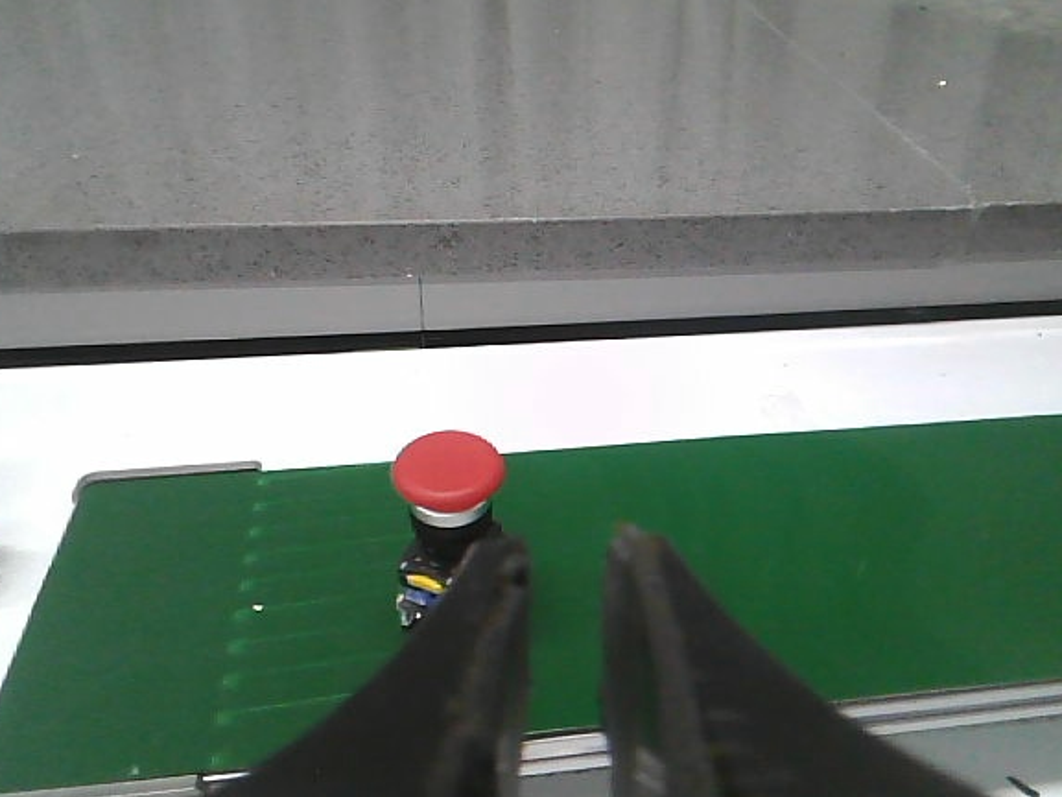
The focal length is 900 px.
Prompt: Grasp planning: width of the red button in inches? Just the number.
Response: 1.6

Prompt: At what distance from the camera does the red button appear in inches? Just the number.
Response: 13.0

